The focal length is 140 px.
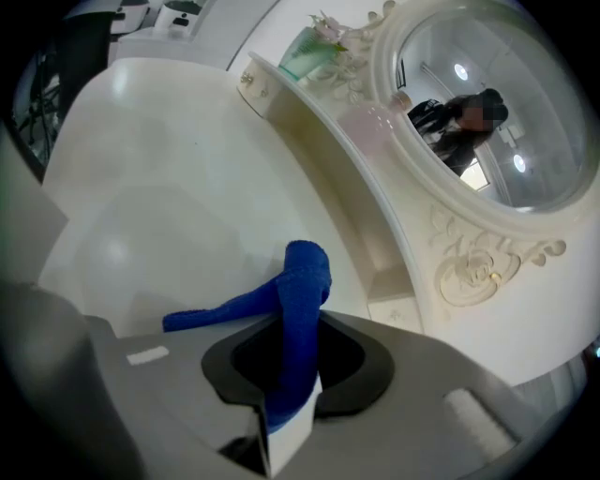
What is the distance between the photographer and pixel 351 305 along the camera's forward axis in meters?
0.181

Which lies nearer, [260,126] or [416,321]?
[416,321]

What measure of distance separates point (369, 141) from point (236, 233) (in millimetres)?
204

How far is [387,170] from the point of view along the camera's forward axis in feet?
0.694

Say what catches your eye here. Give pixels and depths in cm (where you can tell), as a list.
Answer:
- cloth [303, 290]: 9.3 cm
- tabletop [160, 188]

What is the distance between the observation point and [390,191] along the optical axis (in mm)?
216

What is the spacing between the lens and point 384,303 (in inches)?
7.01

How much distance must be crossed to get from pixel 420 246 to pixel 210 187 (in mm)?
319

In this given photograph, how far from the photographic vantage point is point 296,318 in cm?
8.3

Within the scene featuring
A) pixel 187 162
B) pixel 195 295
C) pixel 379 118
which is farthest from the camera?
pixel 379 118

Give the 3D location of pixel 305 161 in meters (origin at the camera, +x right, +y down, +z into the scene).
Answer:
(0.008, -0.145, 0.244)

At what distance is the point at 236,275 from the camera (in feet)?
0.346

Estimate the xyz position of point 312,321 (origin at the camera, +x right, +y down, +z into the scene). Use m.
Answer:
(0.007, 0.052, 0.083)

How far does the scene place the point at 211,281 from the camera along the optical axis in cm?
9.1

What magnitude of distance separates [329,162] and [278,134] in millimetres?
110

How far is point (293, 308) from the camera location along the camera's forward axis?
0.283ft

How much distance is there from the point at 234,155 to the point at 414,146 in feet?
0.868
